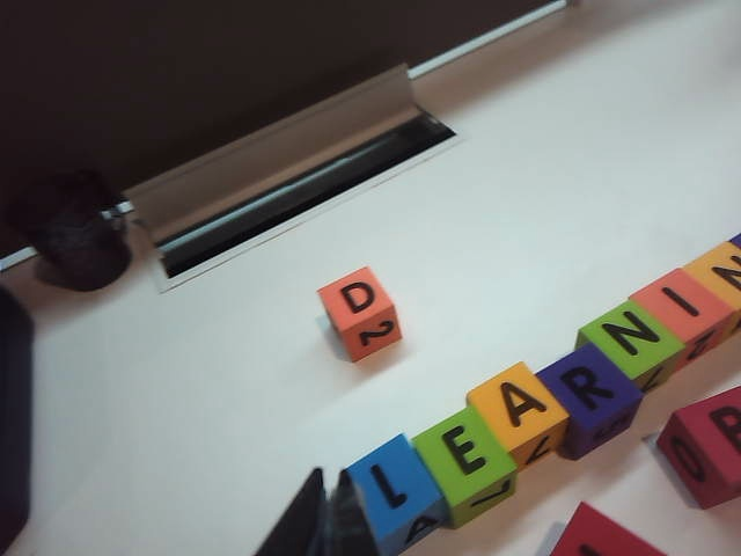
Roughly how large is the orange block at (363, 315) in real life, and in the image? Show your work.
Actual size ≈ 7.0 cm
Endpoints: (344, 276), (379, 348)
Apparent size = √((379 − 344)² + (348 − 276)²) = 80 px
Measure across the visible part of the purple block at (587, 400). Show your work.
Actual size ≈ 6.4 cm
Endpoints: (563, 358), (610, 438)
Apparent size = √((610 − 563)² + (438 − 358)²) = 93 px
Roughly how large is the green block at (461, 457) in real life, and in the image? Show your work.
Actual size ≈ 6.6 cm
Endpoints: (441, 421), (490, 508)
Apparent size = √((490 − 441)² + (508 − 421)²) = 100 px
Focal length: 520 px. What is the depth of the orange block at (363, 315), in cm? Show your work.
Distance = focal length × actual size / apparent size = 520 × 7.0 / 80 = 45.5 cm
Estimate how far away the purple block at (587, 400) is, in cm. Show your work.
Distance = focal length × actual size / apparent size = 520 × 6.4 / 93 = 35.8 cm
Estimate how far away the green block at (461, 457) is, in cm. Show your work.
Distance = focal length × actual size / apparent size = 520 × 6.6 / 100 = 34.3 cm
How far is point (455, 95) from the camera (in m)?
0.693
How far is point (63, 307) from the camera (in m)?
0.560
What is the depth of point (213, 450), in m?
0.428
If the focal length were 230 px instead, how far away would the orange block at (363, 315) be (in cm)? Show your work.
Distance = focal length × actual size / apparent size = 230 × 7.0 / 80 = 20.1 cm
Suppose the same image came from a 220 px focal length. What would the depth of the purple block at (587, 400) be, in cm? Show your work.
Distance = focal length × actual size / apparent size = 220 × 6.4 / 93 = 15.1 cm
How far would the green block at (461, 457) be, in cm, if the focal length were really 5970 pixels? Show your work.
Distance = focal length × actual size / apparent size = 5970 × 6.6 / 100 = 394.0 cm
